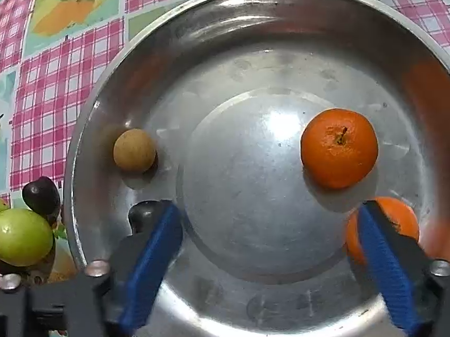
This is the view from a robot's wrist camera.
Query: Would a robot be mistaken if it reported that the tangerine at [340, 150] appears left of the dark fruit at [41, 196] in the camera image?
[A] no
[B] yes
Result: [B]
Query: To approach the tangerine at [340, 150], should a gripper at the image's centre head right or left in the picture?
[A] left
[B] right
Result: [B]
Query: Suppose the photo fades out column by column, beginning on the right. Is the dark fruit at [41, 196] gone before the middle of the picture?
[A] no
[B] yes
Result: [A]
